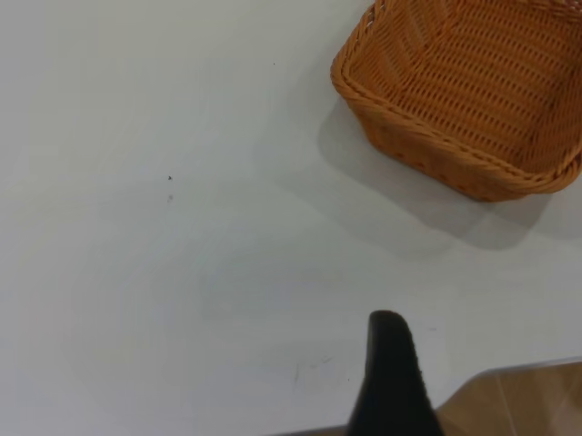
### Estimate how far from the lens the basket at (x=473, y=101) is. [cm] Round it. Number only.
52

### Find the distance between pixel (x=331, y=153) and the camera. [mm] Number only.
515

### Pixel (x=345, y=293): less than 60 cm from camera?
yes

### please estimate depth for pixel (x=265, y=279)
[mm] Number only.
451

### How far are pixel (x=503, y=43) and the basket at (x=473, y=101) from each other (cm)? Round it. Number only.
8

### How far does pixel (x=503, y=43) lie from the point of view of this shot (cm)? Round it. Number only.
56

